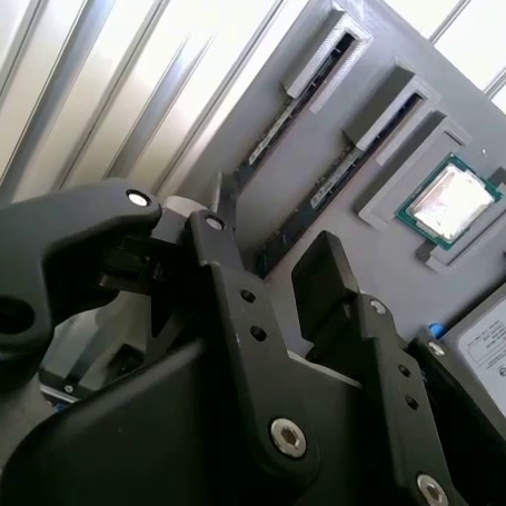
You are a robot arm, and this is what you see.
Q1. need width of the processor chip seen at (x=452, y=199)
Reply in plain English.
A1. Width-wise, the processor chip seen at (x=452, y=199) comes in at 35 millimeters.

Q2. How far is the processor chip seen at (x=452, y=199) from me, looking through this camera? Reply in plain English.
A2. The camera depth at the processor chip seen at (x=452, y=199) is 204 millimeters.

